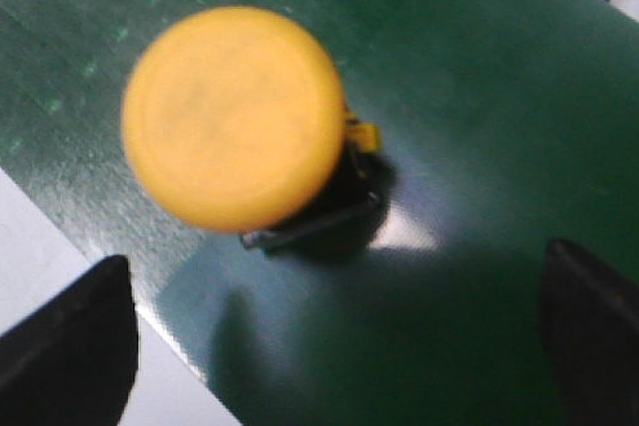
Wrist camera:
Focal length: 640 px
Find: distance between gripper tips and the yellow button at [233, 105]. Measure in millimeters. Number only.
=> 49
